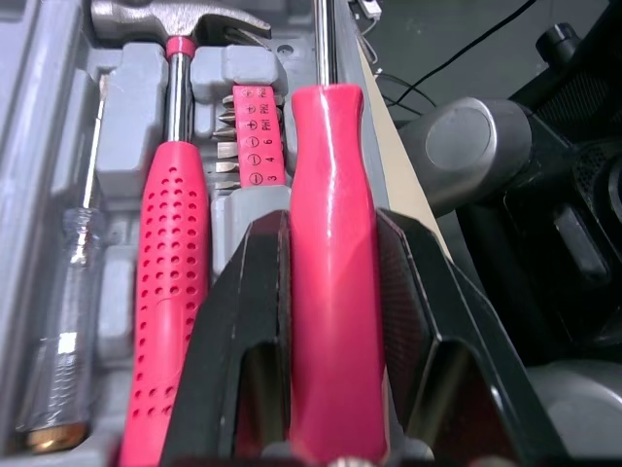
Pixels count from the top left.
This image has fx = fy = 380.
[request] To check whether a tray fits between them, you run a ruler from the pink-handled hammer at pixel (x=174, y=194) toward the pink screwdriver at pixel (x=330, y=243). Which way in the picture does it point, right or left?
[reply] right
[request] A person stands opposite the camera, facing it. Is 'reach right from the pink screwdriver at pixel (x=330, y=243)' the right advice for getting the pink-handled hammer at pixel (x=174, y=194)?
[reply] yes
